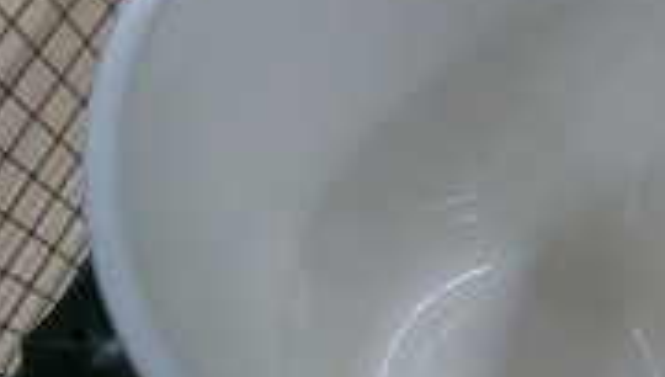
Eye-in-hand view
farther from lens, the cup @ x=604, y=164 or the spot at pixel x=49, y=249 - the spot at pixel x=49, y=249
viewer distance to the spot at pixel x=319, y=68 - 0.089m
depth of the spot at pixel x=360, y=24 - 0.088m
the spot at pixel x=448, y=279 distance to camera - 0.129m
camera depth of the spot at pixel x=186, y=109 - 0.075m
depth of the spot at pixel x=190, y=101 - 0.076m
distance camera to the spot at pixel x=212, y=205 - 0.080m
